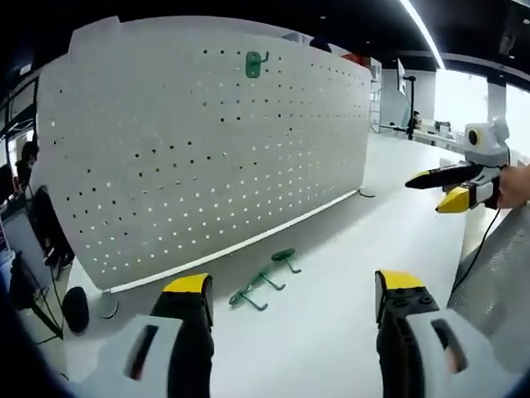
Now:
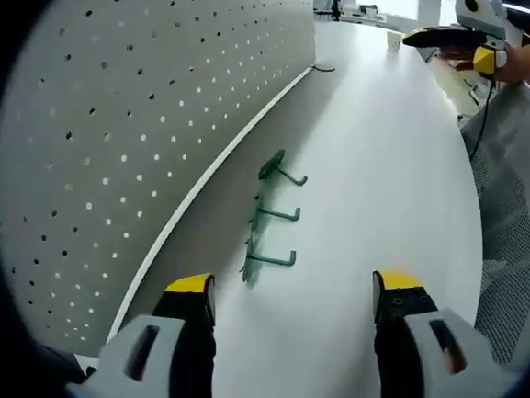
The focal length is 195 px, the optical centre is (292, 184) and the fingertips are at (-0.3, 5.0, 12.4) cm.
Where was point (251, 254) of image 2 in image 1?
[243, 294]
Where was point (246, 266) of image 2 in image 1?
[236, 297]
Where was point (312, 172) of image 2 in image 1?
[308, 269]
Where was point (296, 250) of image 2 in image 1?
[269, 305]
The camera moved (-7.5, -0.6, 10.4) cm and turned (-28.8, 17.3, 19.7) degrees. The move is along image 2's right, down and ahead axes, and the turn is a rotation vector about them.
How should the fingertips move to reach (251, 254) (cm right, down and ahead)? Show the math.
In image 1: (243, 294)
Lens distortion: too large to triangulate
Estimated depth ≈ 16.2 cm
Right of the camera ≈ -3.6 cm
Down from the camera ≈ 6.2 cm
From the fingertips = (right, down, depth) - fingertips = (-3.6, 6.2, 16.2) - (-0.3, 5.0, 12.4) = (-3.3, 1.2, 3.8) cm
Between the fingers? no
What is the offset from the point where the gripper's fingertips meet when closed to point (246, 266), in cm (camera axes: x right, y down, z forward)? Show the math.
In image 1: (236, 297)
Lens distortion: too large to triangulate
Estimated depth ≈ 15.5 cm
Right of the camera ≈ -3.9 cm
Down from the camera ≈ 7.0 cm
From the fingertips = (right, down, depth) - fingertips = (-3.9, 7.0, 15.5) - (-0.3, 5.0, 12.4) = (-3.6, 2.0, 3.1) cm
Between the fingers? no
